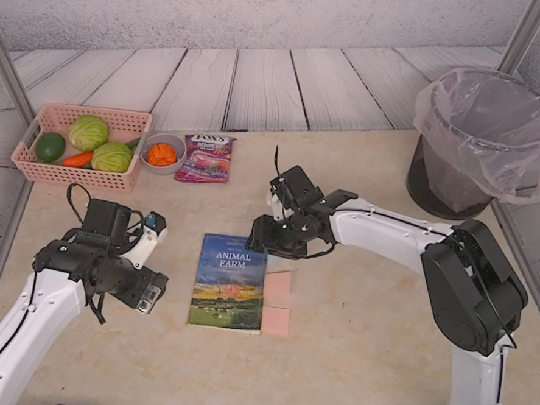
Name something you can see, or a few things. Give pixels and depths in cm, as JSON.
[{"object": "black bin with plastic bag", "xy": [487, 135], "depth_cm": 102.2}, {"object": "pink plastic basket", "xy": [123, 126], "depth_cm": 121.5}, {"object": "small bowl with orange food", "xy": [161, 153], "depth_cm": 110.2}, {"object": "purple snack packet", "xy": [205, 159], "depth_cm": 114.8}, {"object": "dark green avocado", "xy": [50, 145], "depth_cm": 115.8}, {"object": "orange carrot", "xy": [78, 159], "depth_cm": 115.0}]
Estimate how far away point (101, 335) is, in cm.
88.7
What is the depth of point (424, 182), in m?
1.065
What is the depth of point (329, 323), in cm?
90.4
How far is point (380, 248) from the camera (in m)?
0.618
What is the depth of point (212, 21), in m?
1.029
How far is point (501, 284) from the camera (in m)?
0.534
